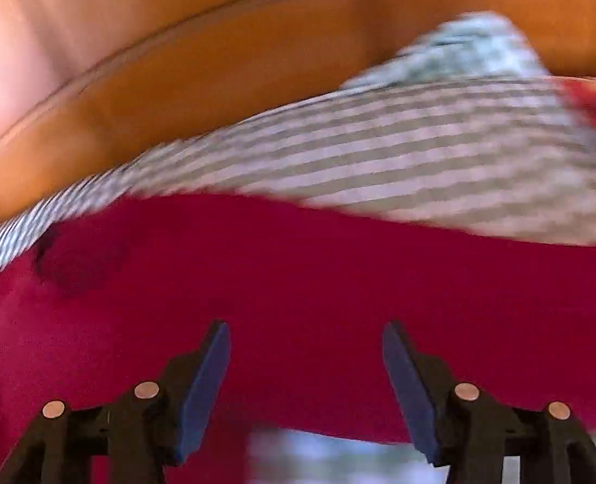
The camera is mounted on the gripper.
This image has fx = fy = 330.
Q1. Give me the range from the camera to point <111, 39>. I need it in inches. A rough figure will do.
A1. Approx. 12 in.

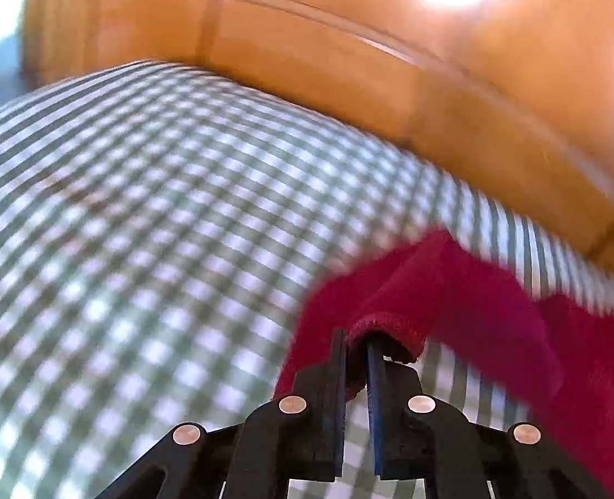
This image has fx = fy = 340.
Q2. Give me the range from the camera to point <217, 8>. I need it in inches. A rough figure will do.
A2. Approx. 18 in.

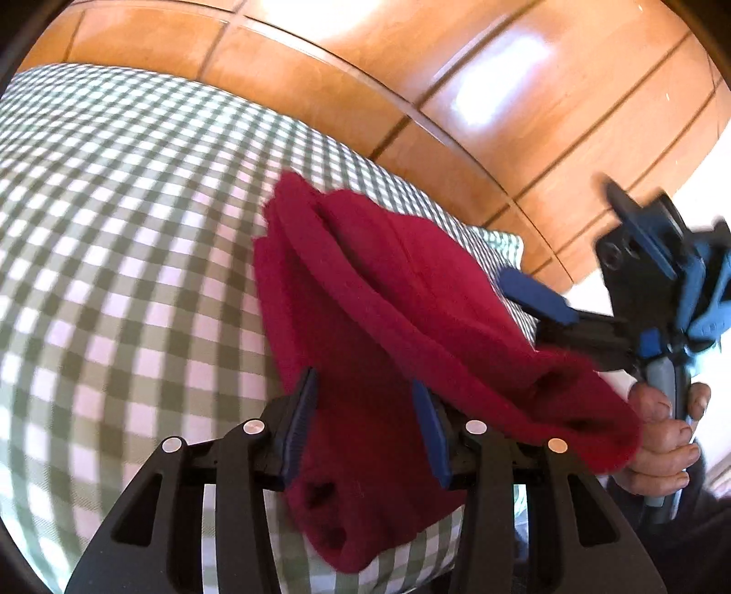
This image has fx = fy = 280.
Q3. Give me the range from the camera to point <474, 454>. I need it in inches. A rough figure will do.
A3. Approx. 3 in.

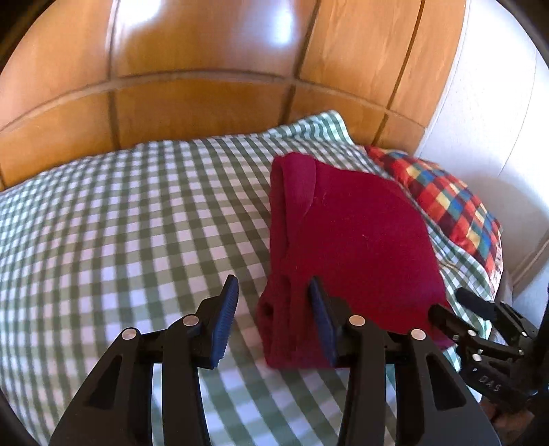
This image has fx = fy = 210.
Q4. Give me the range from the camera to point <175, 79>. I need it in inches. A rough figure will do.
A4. Approx. 12 in.

